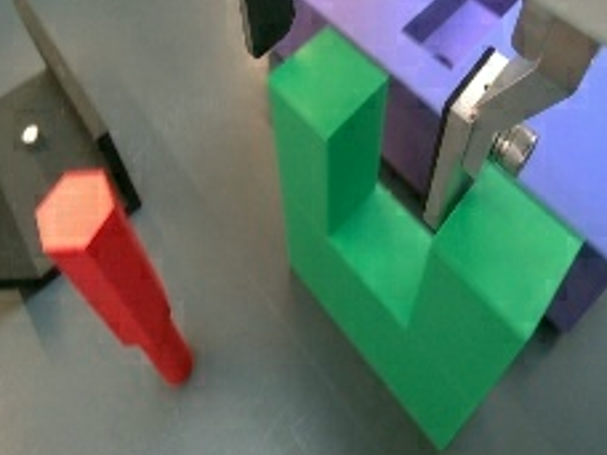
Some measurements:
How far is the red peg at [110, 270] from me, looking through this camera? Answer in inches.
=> 4.9 in
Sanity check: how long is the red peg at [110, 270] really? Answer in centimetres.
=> 7.1 cm
